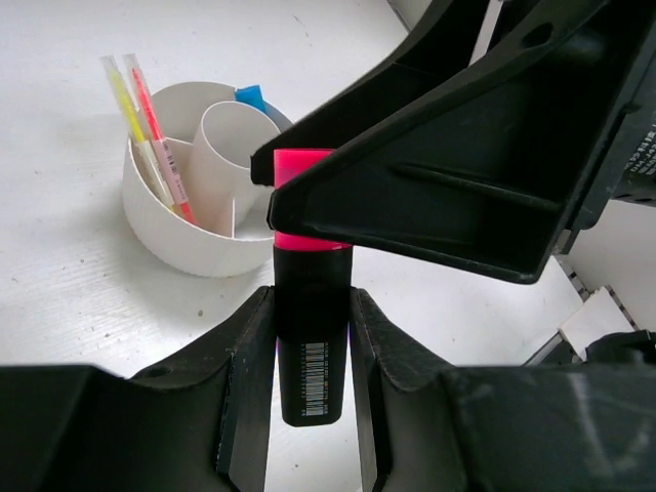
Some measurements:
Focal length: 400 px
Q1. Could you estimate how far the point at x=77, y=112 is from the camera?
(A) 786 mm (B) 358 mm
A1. B

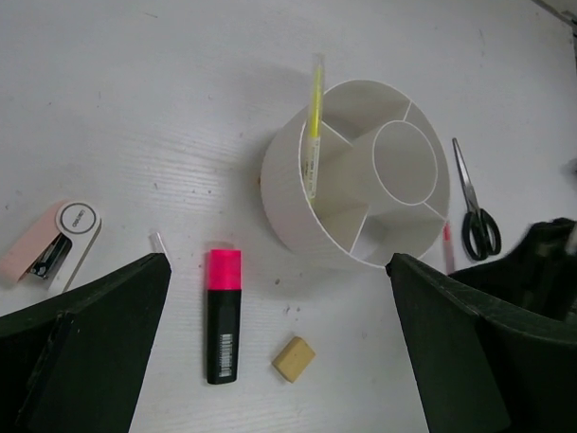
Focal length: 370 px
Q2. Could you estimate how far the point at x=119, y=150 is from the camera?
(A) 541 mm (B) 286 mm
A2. B

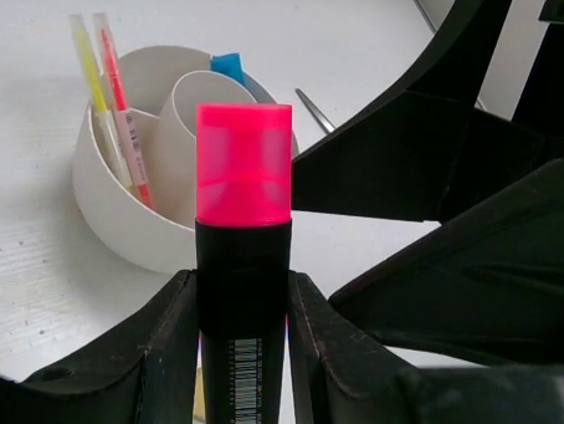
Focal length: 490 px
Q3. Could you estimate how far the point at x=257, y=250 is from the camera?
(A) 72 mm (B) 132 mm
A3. B

